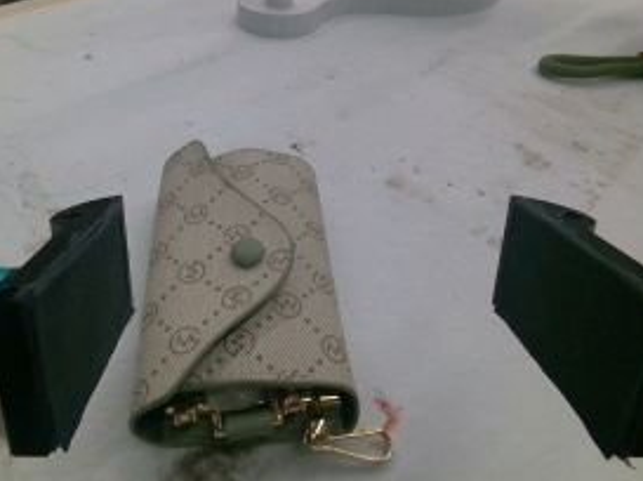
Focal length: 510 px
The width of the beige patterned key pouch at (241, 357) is 58 mm.
